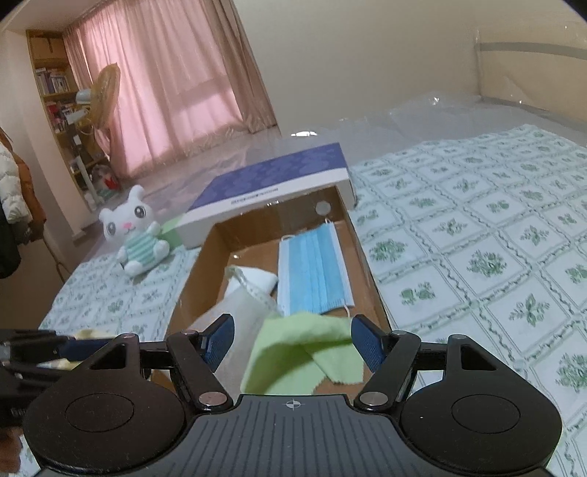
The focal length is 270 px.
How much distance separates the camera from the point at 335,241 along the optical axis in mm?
391

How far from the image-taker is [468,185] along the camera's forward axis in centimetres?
40.1

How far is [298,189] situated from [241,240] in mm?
129

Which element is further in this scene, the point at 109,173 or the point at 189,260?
the point at 109,173

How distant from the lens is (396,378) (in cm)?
6.5

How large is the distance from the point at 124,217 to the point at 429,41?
1.555 metres

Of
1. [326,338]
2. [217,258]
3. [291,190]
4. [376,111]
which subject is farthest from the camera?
[376,111]

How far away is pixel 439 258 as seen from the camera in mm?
303

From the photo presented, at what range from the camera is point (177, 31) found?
137.9 centimetres

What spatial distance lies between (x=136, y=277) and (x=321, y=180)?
0.429m

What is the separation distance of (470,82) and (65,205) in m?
2.585

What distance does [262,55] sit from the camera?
1010mm

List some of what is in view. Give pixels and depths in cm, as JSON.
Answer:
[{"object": "fan", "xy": [102, 98], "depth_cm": 116.7}]

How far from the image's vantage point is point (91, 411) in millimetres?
42

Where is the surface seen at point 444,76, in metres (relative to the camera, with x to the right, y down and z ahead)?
(0.820, -0.955, 1.080)

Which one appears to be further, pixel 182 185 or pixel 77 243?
pixel 77 243

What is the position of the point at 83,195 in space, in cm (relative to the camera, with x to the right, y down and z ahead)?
(-147.8, -42.0, 149.6)

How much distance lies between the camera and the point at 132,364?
0.213ft
